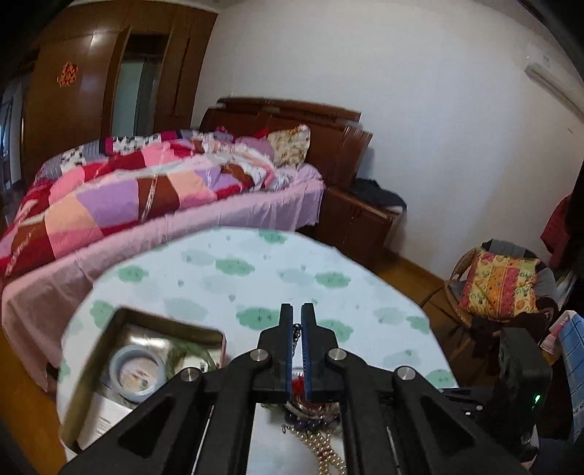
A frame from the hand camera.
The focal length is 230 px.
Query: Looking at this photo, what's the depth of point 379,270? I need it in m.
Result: Its depth is about 1.62 metres.
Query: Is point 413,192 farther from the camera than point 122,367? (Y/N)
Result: Y
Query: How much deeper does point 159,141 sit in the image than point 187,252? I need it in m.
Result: By about 1.13 metres.
